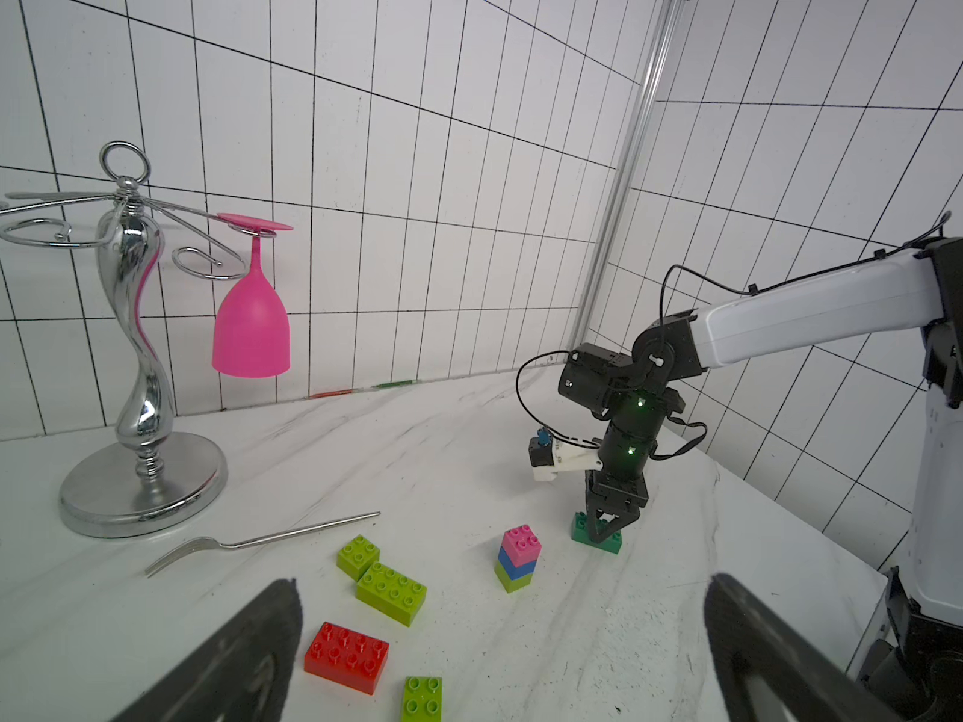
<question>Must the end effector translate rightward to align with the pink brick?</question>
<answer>yep</answer>
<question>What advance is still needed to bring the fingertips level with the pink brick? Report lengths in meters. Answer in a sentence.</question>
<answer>Counting only the direction the gripper points, the pink brick is ahead of the jaw tips by 0.247 m.</answer>
